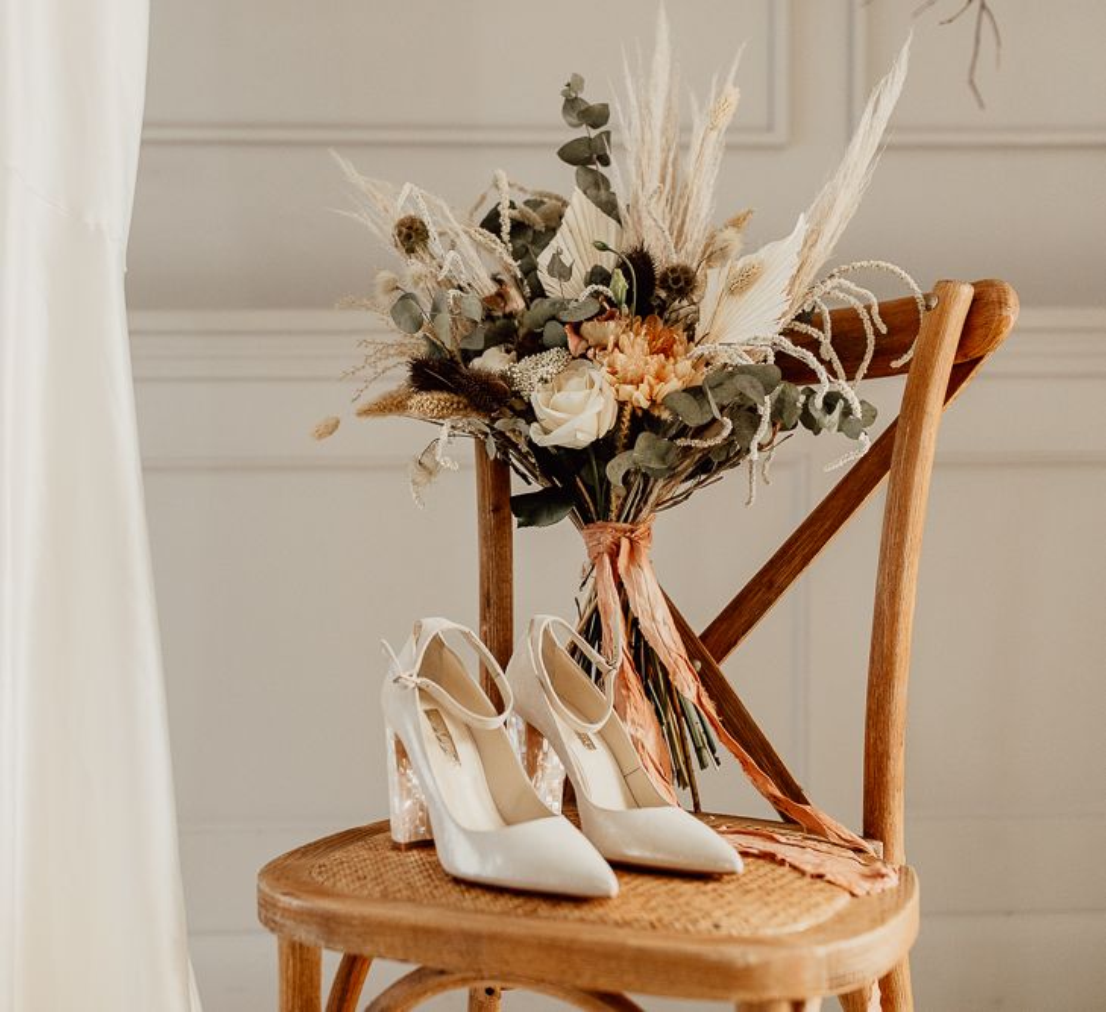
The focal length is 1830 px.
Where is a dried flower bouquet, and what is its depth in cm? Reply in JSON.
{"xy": [625, 358], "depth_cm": 125.7}
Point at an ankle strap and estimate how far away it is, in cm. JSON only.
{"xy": [434, 688], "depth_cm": 126.5}
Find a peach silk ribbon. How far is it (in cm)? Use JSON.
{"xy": [669, 648], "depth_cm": 131.3}
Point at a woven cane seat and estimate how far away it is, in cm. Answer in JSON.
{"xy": [590, 930], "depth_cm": 107.7}
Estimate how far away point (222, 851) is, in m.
1.744
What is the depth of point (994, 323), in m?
1.305
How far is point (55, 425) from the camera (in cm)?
130.1
